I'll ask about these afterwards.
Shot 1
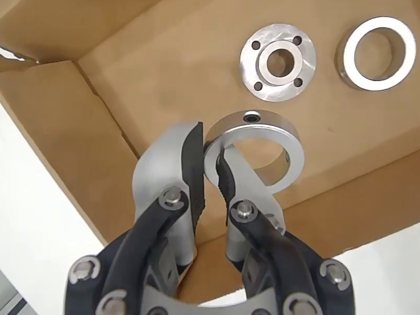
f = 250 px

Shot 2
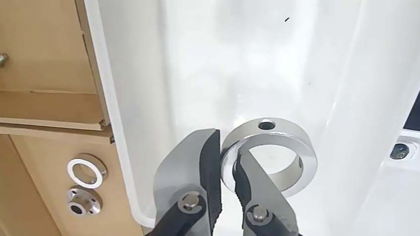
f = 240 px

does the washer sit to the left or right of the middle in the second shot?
Left
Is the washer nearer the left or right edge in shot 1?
Right
